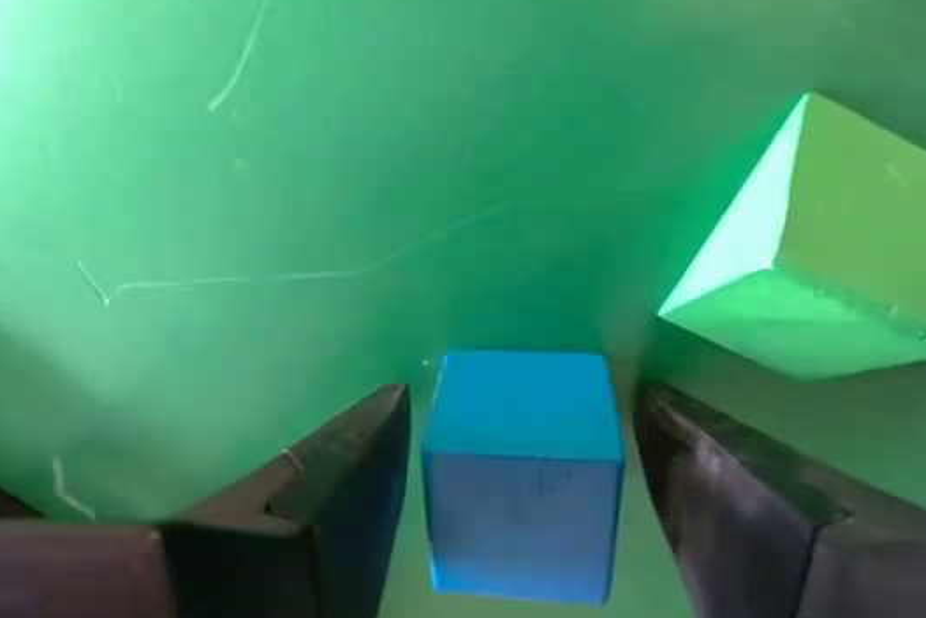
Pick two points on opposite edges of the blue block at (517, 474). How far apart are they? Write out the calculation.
Physical size ≈ 2.8 cm
Endpoints: (423, 470), (620, 480)
Apparent size = √((620 − 423)² + (480 − 470)²) = 197 px
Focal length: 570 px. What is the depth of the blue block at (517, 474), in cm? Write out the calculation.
Depth = focal length × physical size ÷ apparent size = 570 × 2.8 ÷ 197 = 8.1 cm
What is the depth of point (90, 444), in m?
0.125
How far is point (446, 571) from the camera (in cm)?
8.9
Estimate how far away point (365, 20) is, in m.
0.079
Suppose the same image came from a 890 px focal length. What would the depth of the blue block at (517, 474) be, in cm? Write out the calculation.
Depth = focal length × physical size ÷ apparent size = 890 × 2.8 ÷ 197 = 12.6 cm
